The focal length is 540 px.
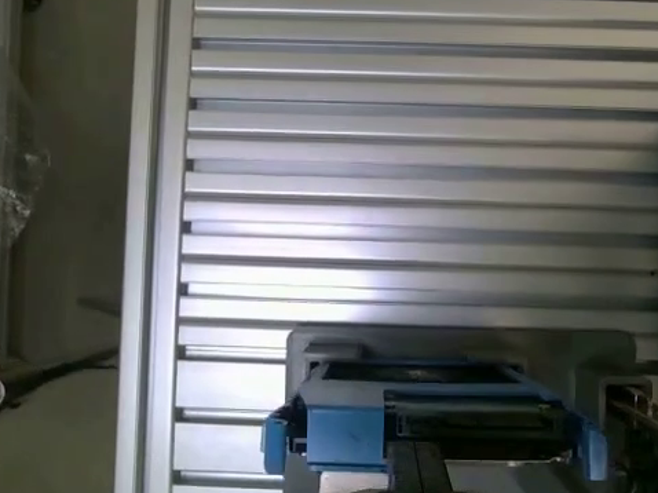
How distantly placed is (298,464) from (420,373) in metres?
0.115

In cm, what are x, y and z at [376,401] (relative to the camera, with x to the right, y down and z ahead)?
(1.7, 5.6, 19.4)

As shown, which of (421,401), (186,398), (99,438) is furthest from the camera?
(99,438)

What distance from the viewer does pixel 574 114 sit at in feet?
1.093

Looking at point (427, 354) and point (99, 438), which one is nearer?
point (427, 354)

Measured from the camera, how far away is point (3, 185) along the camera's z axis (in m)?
1.135

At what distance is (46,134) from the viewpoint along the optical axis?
1.199 m

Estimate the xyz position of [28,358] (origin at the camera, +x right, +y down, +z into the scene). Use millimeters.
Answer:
(-672, 252, 1261)

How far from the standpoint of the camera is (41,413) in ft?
4.100

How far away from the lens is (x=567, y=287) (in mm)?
328

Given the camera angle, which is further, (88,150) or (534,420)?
(88,150)

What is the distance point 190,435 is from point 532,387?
0.223m

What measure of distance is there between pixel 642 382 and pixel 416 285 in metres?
0.138

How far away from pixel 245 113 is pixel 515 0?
18.9 cm

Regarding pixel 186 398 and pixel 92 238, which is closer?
pixel 186 398

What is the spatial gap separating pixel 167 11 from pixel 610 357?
1.199 ft

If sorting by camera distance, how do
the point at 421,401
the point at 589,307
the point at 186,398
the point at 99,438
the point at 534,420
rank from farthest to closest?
the point at 99,438 → the point at 186,398 → the point at 589,307 → the point at 421,401 → the point at 534,420

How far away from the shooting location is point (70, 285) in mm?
1257

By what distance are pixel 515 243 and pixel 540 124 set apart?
0.077 metres

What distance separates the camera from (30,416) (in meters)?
1.253

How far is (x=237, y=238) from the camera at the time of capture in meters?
0.353

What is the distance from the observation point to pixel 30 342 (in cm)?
126.2

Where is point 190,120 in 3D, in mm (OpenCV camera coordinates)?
(-89, -82, 360)
